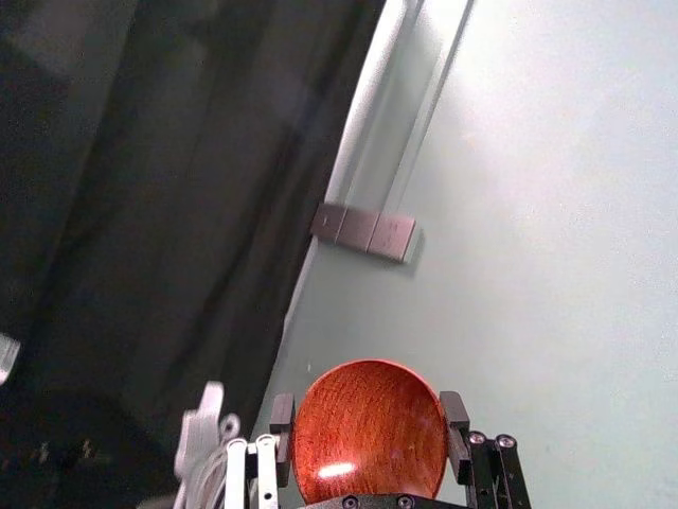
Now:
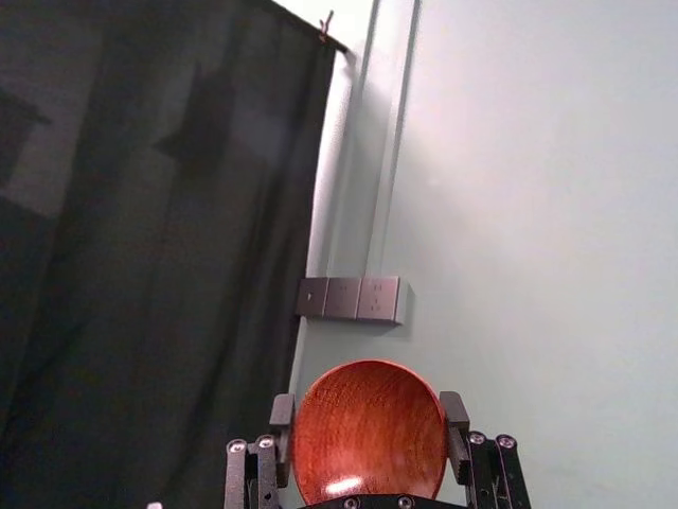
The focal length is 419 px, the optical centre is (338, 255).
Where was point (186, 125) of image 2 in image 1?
[235, 25]
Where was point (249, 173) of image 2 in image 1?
[288, 87]
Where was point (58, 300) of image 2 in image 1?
[95, 184]
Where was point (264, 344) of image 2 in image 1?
[276, 256]
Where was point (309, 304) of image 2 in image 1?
[324, 228]
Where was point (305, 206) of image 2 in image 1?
[336, 130]
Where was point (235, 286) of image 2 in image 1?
[258, 198]
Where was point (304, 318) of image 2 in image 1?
[316, 238]
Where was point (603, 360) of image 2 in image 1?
[578, 331]
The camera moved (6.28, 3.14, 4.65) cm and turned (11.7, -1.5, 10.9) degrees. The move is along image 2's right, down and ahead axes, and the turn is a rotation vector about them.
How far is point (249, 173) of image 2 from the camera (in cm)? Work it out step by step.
In image 1: (288, 87)
Lens distortion: small
With the camera's turn undone = (288, 87) rotated by (-11.7, 1.5, -10.9) degrees = (280, 190)
Disparity in x = 280 - 249 = 31 px
Pixels from centre = 280 - 338 = -58 px
Depth = (focal length × move right - pixels from centre × move ahead) / disparity = (419 × 6.28 - (-58) × 4.65) / 31 = (2631.32 - (-269.7)) / 31 = 2901.02 / 31 = 93.6 cm
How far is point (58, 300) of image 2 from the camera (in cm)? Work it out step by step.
In image 1: (95, 184)
Lens distortion: small
With the camera's turn undone = (95, 184) rotated by (-11.7, 1.5, -10.9) degrees = (109, 315)
Disparity in x = 109 - 58 = 51 px
Pixels from centre = 109 - 338 = -229 px
Depth = (focal length × move right - pixels from centre × move ahead) / disparity = (419 × 6.28 - (-229) × 4.65) / 51 = (2631.32 - (-1064.85)) / 51 = 3696.17 / 51 = 72.5 cm
